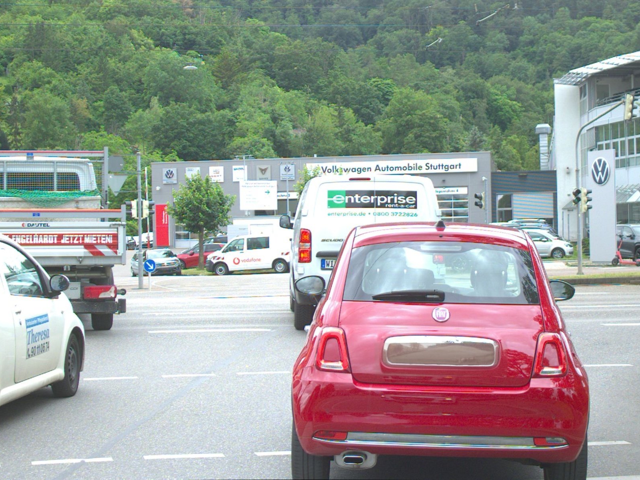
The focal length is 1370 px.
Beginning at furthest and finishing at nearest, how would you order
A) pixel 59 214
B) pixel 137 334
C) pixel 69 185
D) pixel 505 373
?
pixel 69 185 > pixel 137 334 > pixel 59 214 > pixel 505 373

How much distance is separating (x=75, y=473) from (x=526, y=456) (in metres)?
2.89

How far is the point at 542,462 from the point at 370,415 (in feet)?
2.88

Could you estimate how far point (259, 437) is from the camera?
972 centimetres

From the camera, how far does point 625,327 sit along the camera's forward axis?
1843cm

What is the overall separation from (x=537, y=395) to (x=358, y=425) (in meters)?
0.90

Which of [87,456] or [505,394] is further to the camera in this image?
[87,456]

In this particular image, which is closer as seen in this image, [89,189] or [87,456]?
[87,456]

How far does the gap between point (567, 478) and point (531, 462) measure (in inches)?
7.8

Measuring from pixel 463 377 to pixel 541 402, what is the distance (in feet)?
1.34

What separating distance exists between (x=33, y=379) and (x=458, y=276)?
13.9 ft

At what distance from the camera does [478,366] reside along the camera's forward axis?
6943 millimetres

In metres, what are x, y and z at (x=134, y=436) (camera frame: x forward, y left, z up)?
(9.64, 1.31, -1.37)

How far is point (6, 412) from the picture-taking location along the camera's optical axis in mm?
9450

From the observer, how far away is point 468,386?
690 cm

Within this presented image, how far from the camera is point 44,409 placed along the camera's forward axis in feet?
35.8

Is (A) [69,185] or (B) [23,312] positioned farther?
(A) [69,185]

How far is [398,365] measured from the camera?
695 cm

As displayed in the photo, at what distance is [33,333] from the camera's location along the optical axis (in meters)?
10.0

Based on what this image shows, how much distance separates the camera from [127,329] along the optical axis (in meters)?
17.9

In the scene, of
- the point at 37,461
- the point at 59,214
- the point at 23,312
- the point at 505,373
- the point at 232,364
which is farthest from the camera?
the point at 59,214

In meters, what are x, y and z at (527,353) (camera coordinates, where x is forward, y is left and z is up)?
(6.96, -1.05, -0.57)

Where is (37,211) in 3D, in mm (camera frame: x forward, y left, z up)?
(17631, 3647, 366)
